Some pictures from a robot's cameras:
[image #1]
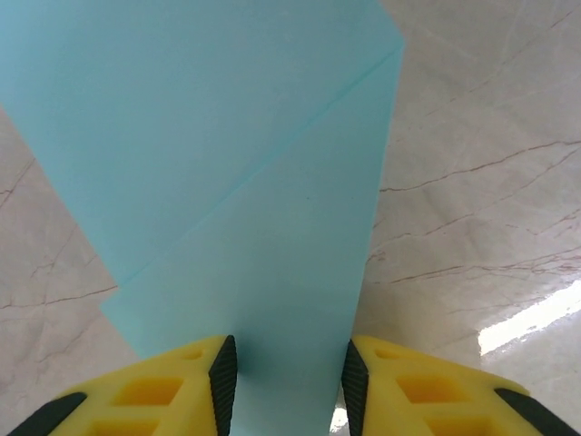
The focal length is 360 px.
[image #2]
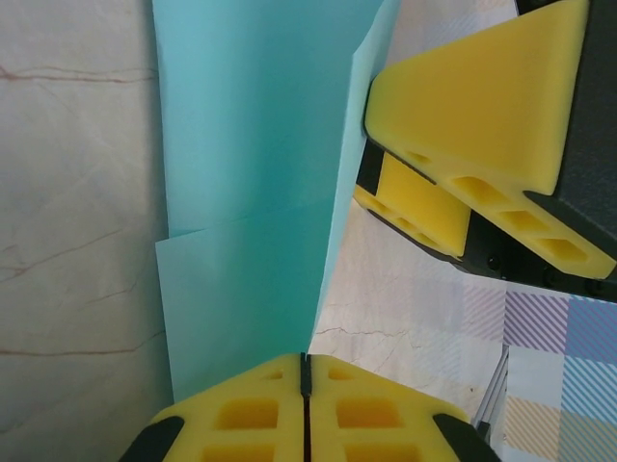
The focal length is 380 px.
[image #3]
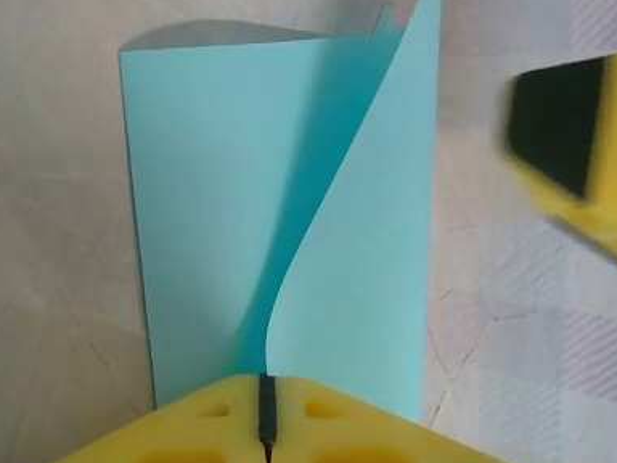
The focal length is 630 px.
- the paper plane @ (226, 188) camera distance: 0.092 m
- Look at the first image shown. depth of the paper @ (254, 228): 0.099 m
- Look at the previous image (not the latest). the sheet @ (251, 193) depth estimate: 0.084 m
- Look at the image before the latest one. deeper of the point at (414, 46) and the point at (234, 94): the point at (414, 46)
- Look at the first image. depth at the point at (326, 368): 0.097 m
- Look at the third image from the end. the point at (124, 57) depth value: 0.101 m
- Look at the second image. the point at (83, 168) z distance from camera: 0.065 m
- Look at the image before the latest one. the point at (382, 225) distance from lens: 0.169 m
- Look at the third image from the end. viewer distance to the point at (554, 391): 0.085 m
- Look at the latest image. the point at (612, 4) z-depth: 0.366 m
